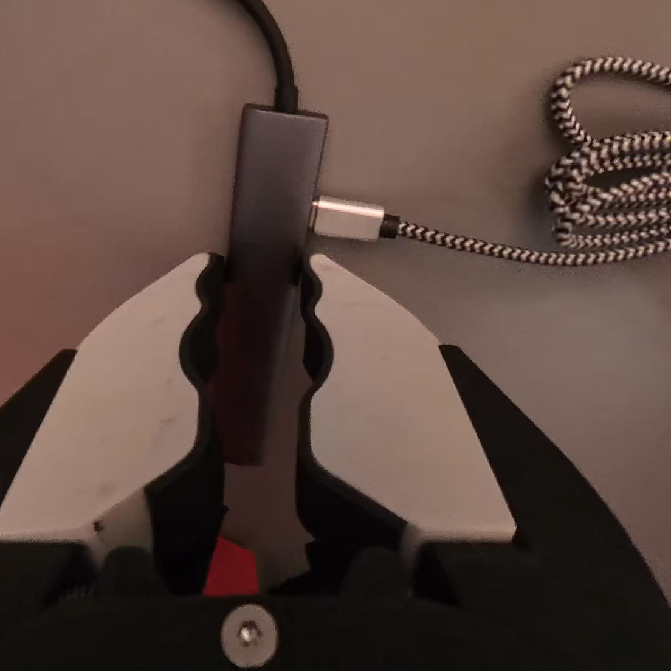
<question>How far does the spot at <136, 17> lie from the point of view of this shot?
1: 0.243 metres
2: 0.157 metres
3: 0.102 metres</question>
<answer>3: 0.102 metres</answer>
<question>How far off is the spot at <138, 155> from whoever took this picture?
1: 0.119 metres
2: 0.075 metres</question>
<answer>1: 0.119 metres</answer>
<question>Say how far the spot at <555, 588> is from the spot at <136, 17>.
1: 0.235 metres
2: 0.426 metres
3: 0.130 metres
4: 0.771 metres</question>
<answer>3: 0.130 metres</answer>
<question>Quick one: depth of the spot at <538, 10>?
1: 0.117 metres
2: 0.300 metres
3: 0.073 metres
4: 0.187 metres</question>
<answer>1: 0.117 metres</answer>
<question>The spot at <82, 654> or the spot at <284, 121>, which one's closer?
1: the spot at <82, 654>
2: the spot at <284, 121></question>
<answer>1: the spot at <82, 654></answer>
